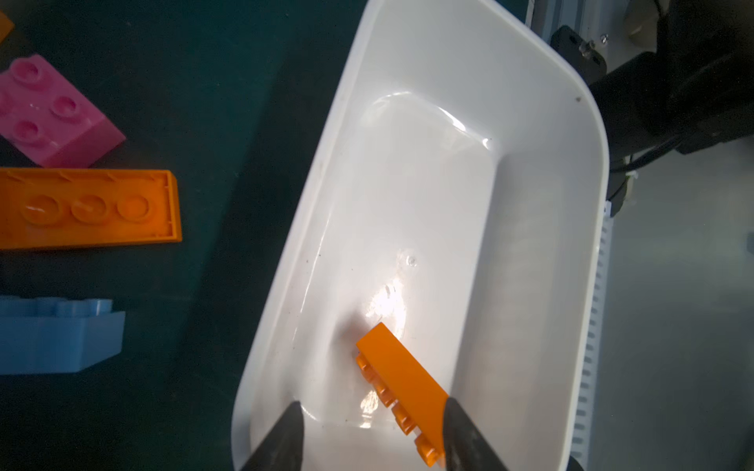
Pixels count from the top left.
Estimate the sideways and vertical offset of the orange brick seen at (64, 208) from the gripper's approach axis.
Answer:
13.1 centimetres left, then 5.5 centimetres up
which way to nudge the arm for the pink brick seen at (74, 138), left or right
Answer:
left
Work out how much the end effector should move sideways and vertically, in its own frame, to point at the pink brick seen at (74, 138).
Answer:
12.3 centimetres left, then 8.0 centimetres up
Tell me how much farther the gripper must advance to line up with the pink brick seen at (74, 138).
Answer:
6.1 centimetres
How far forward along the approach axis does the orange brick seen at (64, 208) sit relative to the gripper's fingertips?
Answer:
5.1 centimetres
